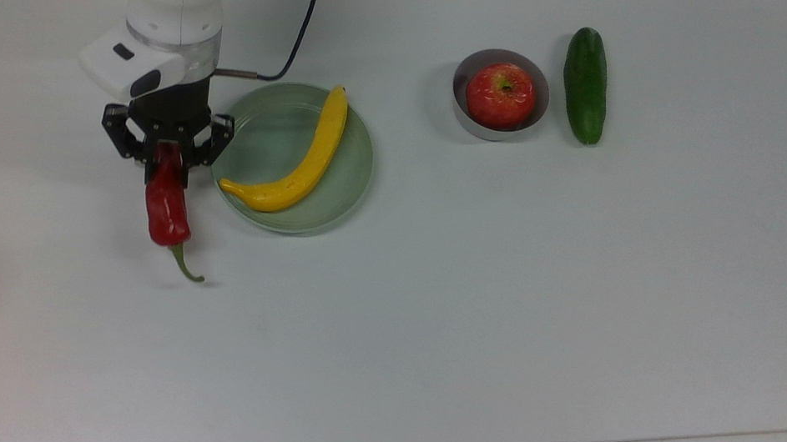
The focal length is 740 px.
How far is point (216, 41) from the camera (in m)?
0.679
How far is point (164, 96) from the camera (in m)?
0.704
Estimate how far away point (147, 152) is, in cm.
79.3
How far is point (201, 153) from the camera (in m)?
0.810
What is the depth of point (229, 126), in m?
0.782
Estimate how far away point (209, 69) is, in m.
0.698
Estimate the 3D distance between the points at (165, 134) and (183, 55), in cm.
13.7
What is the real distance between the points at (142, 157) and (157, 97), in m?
0.113
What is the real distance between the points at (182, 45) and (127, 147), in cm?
17.8
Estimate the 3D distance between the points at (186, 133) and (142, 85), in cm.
11.8
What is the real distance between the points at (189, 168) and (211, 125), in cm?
6.3
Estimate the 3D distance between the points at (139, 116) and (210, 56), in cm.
11.9
